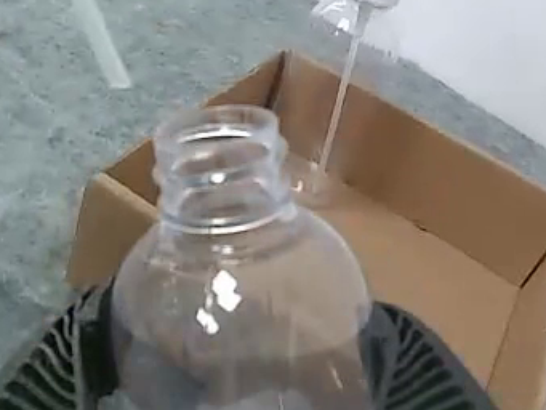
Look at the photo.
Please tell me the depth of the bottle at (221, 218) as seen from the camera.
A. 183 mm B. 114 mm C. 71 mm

B.

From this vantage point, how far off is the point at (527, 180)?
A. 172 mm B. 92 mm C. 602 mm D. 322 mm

D.

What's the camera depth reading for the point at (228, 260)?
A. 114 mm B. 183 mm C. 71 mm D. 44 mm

A.

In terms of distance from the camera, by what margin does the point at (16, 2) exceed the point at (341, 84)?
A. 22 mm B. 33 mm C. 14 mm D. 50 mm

D.

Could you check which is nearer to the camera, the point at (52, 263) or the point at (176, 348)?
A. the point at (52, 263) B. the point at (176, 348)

B.

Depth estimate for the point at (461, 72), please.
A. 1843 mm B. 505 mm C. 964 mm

B.

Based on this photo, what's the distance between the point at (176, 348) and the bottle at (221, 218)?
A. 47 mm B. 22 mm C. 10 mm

B.

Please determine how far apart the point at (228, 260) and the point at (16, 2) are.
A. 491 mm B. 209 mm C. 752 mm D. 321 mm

D.

